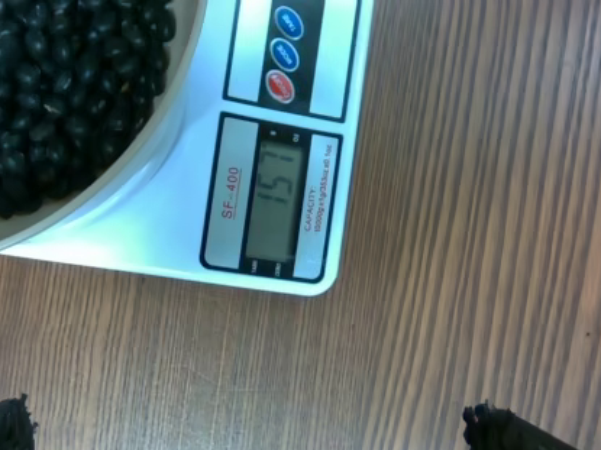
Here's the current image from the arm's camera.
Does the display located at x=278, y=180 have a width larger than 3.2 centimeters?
No
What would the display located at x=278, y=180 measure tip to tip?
5.0 centimeters
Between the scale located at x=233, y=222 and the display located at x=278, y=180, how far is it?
2.7 centimeters
